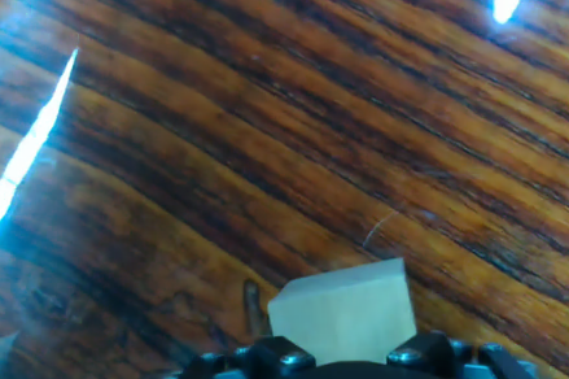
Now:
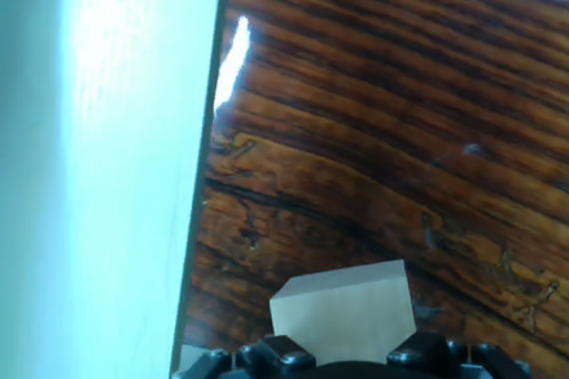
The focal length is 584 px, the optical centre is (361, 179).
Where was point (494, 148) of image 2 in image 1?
[382, 176]
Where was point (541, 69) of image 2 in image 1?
[474, 47]
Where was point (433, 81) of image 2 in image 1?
[289, 47]
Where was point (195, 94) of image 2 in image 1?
out of view
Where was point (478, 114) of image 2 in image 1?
[361, 115]
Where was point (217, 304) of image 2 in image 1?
out of view
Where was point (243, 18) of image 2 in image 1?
out of view
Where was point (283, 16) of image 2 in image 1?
out of view
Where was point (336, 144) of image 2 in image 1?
[107, 140]
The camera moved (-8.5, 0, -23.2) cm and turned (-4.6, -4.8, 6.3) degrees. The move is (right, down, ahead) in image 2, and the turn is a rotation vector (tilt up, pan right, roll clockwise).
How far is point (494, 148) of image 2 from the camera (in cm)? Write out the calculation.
Match in image 1: (382, 176)
Lens distortion: small
With the camera's turn undone = (382, 176) rotated by (4.6, 4.8, -6.3) degrees = (428, 124)
Shift in x = 428 − 494 = -66 px
Pixels from centre = 428 − 361 = 67 px
Depth = (focal length × move right − pixels from centre × move ahead) / shift = (584 × (-8.5) − 67 × (-23.2)) / (-66) = (-4964 − (-1554.4)) / (-66) = -3409.6 / (-66) = 51.7 cm
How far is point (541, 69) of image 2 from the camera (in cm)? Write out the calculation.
Match in image 1: (474, 47)
Lens distortion: small
With the camera's turn undone = (474, 47) rotated by (4.6, 4.8, -6.3) degrees = (510, -21)
Shift in y = -21 − 69 = -90 px
Pixels from centre = -21 − 179 = -200 px
Depth = (focal length × move down − pixels from centre × move ahead) / shift = (584 × 0 − (-200) × (-23.2)) / (-90) = (0 − 4640) / (-90) = -4640 / (-90) = 51.6 cm
